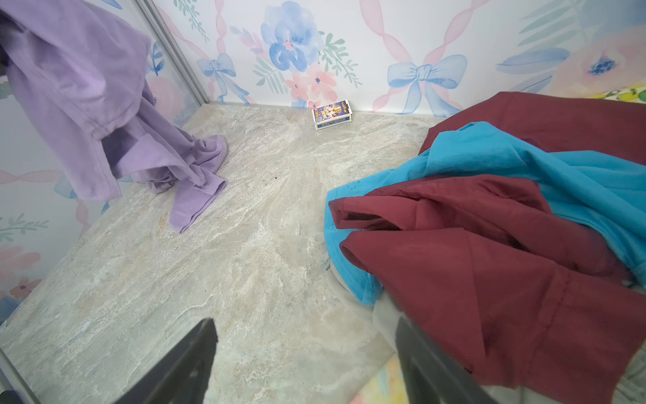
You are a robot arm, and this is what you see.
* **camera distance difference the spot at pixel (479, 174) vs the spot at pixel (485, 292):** 88 millimeters.
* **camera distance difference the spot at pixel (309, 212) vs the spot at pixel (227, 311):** 67 millimeters.
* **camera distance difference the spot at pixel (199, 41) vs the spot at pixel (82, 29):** 348 millimeters.
